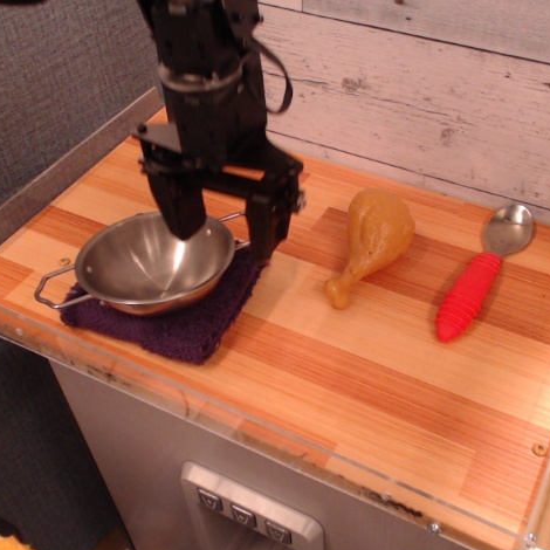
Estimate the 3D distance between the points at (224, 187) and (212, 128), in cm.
4.3
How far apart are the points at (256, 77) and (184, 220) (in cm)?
9.7
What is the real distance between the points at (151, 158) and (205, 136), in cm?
5.1
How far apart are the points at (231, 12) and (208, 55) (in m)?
0.022
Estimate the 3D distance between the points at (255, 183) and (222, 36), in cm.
7.9
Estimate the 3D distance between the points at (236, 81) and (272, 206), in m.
0.065
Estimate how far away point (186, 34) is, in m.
0.326
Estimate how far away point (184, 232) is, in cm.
42.4
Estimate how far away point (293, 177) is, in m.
0.367
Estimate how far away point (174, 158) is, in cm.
40.1
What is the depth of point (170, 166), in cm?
39.8
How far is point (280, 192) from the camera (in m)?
0.375
